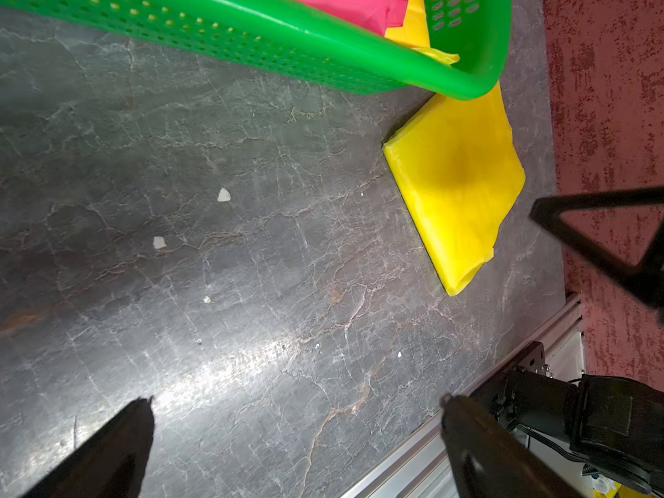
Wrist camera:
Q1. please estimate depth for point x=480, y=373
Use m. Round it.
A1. Approx. 0.40 m.

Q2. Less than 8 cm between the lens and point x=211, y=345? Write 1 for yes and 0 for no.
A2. 0

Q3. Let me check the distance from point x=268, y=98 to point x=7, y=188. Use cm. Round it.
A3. Approx. 16 cm.

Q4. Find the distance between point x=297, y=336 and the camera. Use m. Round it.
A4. Approx. 0.23 m.

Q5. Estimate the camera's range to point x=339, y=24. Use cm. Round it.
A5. Approx. 13 cm.

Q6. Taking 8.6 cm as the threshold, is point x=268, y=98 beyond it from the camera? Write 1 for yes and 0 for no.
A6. 1

